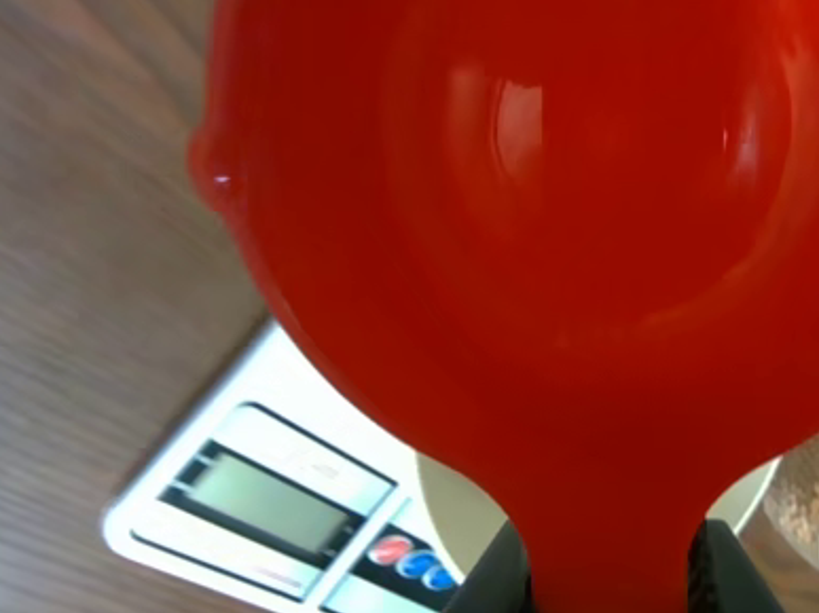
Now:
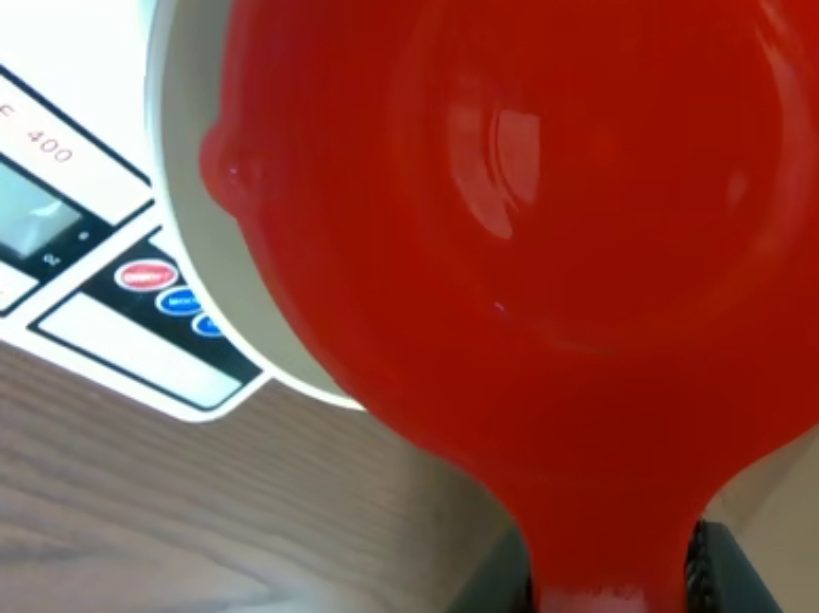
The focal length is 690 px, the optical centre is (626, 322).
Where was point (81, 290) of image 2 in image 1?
[349, 572]
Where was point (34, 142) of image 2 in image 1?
[316, 470]
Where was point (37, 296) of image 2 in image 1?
[321, 582]
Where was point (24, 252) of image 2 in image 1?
[312, 550]
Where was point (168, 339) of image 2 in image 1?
[410, 598]
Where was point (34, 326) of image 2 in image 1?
[322, 606]
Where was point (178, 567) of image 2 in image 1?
out of view
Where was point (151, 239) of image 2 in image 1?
[392, 521]
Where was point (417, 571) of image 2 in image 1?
out of view
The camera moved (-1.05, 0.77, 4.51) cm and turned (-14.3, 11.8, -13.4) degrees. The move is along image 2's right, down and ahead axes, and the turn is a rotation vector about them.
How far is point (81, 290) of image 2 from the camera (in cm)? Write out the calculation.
Same point in image 1: (349, 572)
Lens distortion: too large to triangulate
Estimated depth ≈ 19.8 cm
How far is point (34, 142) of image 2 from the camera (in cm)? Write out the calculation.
Same point in image 1: (316, 470)
Lens distortion: too large to triangulate
Estimated depth ≈ 17.1 cm
